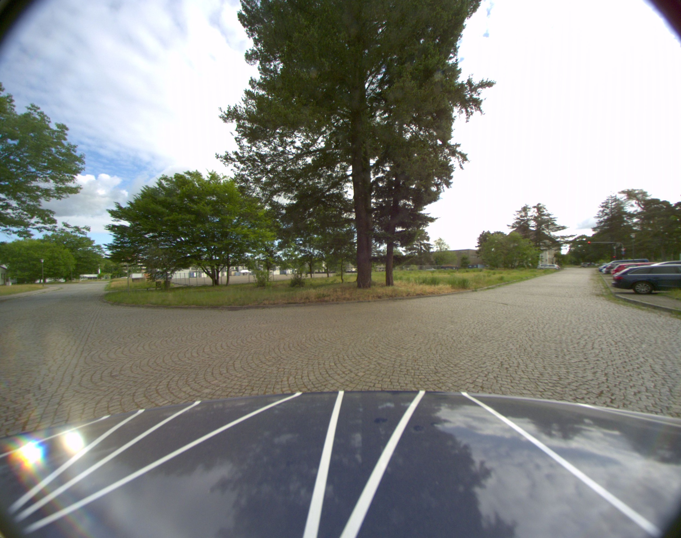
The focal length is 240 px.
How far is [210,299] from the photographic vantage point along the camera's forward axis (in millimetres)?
14133

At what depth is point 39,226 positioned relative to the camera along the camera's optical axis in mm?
21060

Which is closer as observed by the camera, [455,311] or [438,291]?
[455,311]

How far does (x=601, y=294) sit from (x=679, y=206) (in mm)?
57617

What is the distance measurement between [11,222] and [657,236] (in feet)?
311

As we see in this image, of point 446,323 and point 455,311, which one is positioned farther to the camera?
point 455,311

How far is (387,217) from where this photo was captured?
16.0 m

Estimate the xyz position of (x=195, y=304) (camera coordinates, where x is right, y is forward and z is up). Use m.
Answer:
(-7.85, 12.79, -1.72)

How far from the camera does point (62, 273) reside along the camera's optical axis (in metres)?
73.8

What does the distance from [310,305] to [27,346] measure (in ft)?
28.3

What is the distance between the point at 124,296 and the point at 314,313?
52.2ft

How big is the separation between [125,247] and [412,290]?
23.3m

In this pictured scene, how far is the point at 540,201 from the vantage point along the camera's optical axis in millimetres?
74660

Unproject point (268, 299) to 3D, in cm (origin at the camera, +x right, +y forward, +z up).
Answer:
(-409, 1341, -156)

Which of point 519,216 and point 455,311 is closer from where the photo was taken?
point 455,311

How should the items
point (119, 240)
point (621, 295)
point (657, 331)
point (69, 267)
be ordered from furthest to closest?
point (69, 267), point (119, 240), point (621, 295), point (657, 331)

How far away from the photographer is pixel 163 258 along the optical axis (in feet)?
60.7

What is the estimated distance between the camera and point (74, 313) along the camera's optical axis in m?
11.9

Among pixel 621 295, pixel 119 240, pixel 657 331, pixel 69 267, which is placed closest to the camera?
pixel 657 331

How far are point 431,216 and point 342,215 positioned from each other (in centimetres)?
790

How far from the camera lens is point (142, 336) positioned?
6.73 m

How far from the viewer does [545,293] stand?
14.5m

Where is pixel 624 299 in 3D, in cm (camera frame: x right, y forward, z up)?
(1338, 1134, -130)
